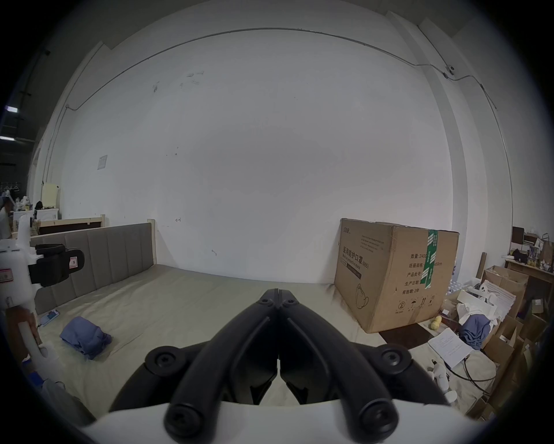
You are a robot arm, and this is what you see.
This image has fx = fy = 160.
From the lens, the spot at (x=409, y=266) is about 21.0 inches away.
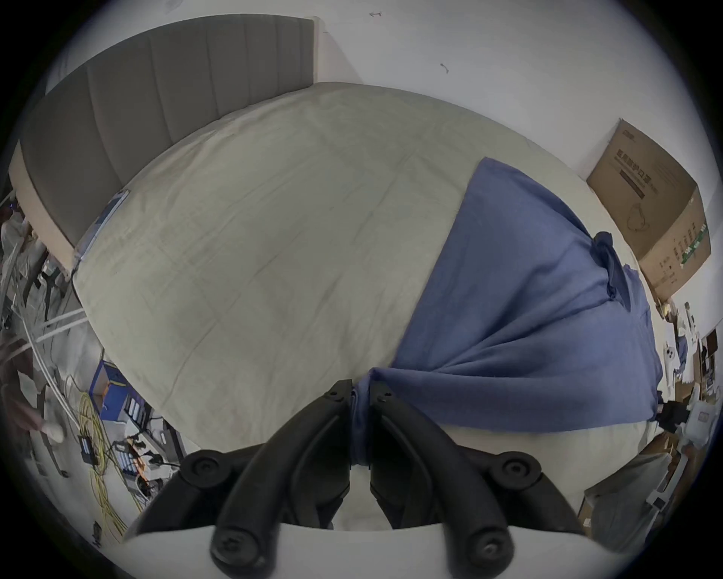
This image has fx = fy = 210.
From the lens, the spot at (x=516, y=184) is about 10.2 inches away.
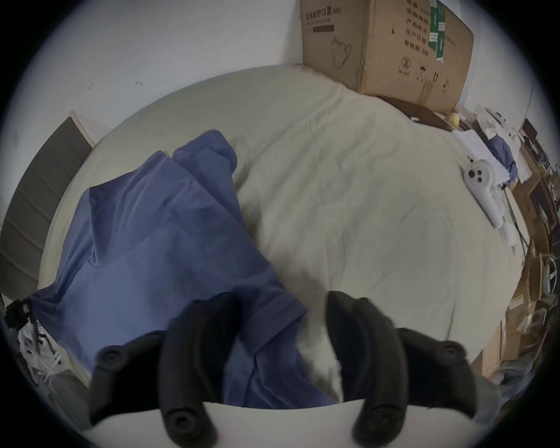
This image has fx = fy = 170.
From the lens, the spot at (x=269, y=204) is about 6.3 inches away.
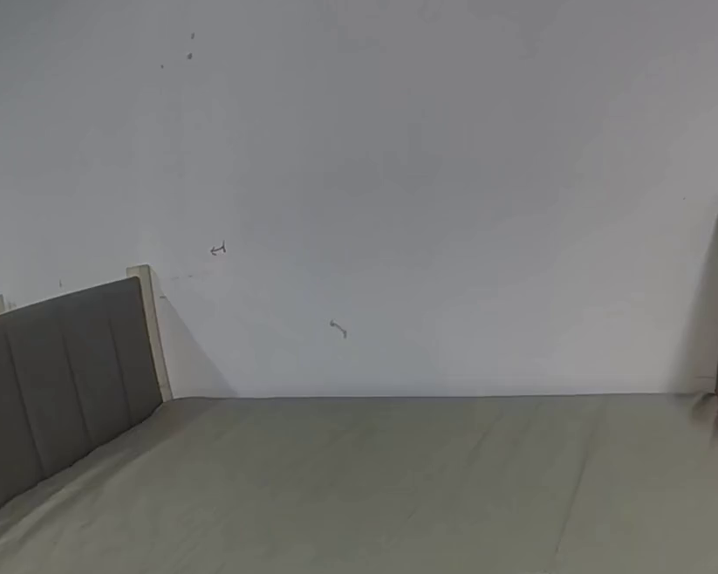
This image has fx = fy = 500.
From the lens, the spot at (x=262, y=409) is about 48.1 inches away.
